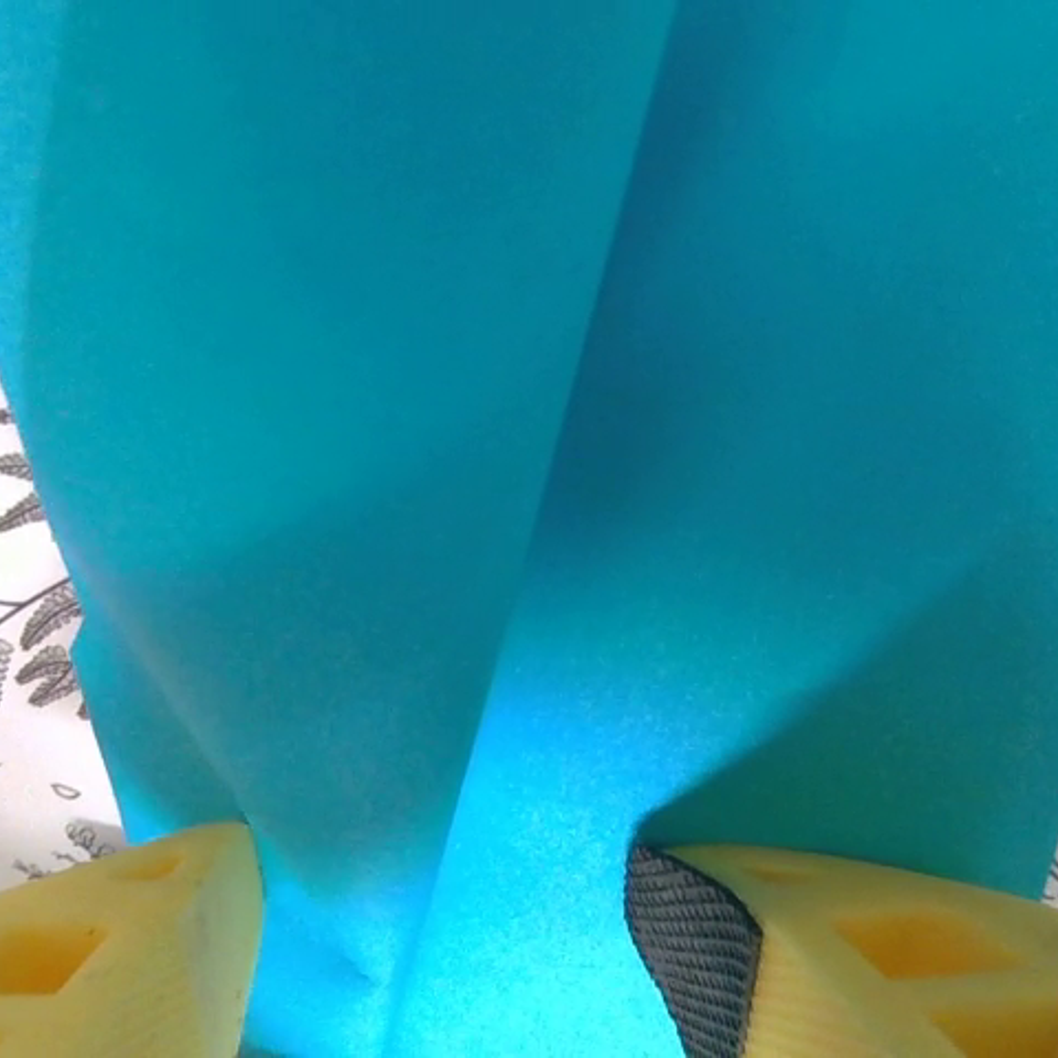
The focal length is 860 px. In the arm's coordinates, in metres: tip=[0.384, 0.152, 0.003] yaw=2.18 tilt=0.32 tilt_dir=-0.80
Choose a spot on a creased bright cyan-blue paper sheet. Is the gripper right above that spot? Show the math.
Creased bright cyan-blue paper sheet: pixel (635, 397)
Spot straight below the gripper: (473, 856)
Error right in the image ≈ 0.014 m
Error up in the image ≈ 0.053 m
Image right, in the arm's axes = (cos(yaw), sin(yaw)) = (cos(2.18), sin(2.18)) = (-0.572, 0.820)
Image up, in the arm's axes = (-sin(yaw), cos(yaw)) = (-0.820, -0.572)
Move = error right * image right + error up * image up = 0.014 * (-0.572, 0.820) + 0.053 * (-0.820, -0.572) = (-0.051, -0.019) m
Target = tip + move = (0.384, 0.152) + (-0.051, -0.019) = (0.333, 0.133) m
Distance to move = sqrt((-0.051)^2 + (-0.019)^2) = 0.054 m
Lined up (within 0.02 m)? 0.054 >= 0.02, so no
